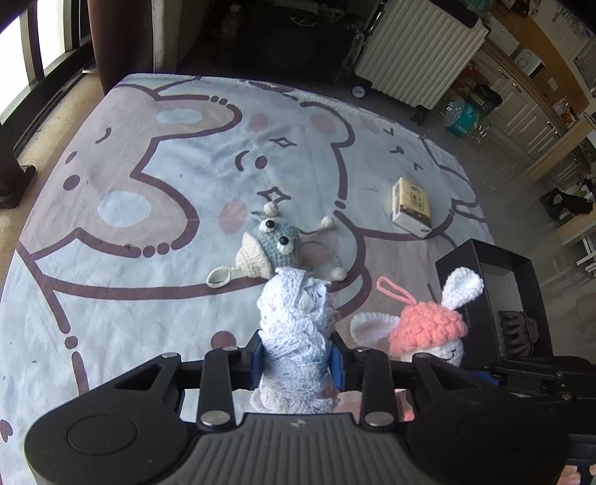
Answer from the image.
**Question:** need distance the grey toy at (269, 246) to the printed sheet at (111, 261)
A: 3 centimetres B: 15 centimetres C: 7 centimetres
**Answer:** B

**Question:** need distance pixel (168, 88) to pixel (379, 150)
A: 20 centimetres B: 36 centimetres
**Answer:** B

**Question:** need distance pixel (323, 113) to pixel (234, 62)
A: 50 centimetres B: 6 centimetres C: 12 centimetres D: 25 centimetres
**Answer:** A

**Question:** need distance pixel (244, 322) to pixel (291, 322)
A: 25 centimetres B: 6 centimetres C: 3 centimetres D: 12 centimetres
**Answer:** D

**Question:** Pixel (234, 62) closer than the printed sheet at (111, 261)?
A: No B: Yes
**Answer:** A

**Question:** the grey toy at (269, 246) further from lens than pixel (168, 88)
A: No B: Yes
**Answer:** A

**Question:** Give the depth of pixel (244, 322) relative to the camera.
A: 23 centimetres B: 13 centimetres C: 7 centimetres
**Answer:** A

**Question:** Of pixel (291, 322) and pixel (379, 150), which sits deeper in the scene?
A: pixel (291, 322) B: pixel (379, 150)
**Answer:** B

